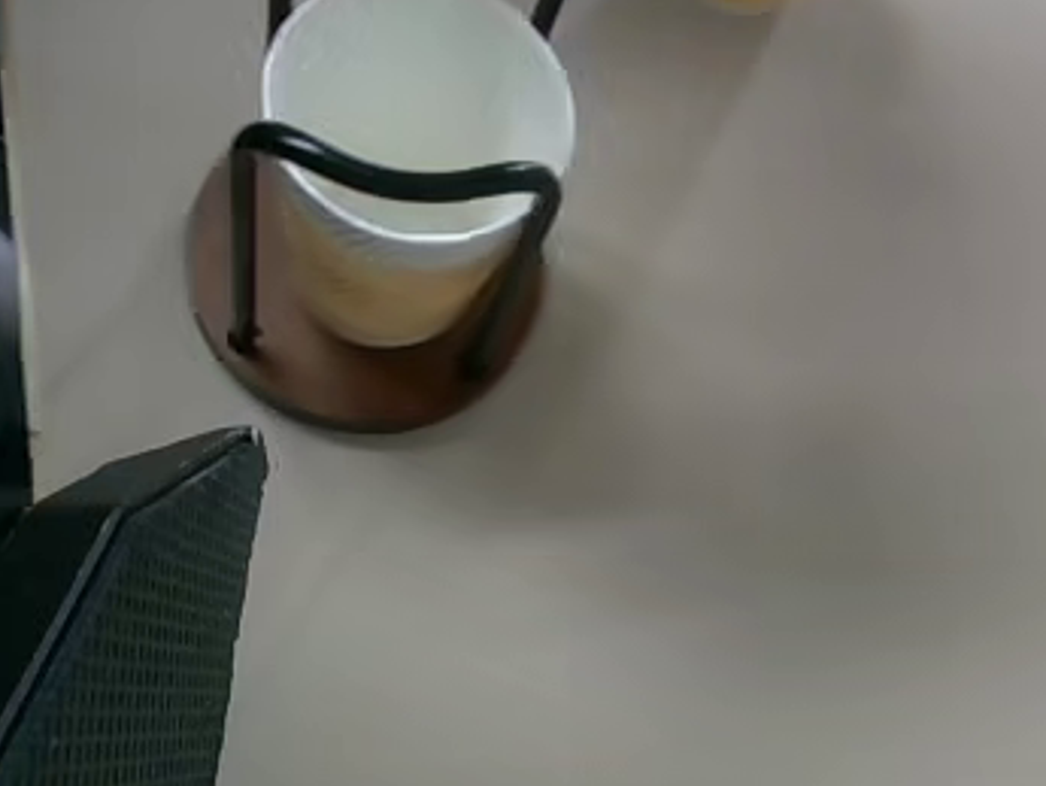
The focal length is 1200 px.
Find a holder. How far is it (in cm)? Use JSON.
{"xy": [313, 374], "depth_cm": 34.1}
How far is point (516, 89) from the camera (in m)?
0.281
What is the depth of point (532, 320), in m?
0.368
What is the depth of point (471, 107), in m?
0.282
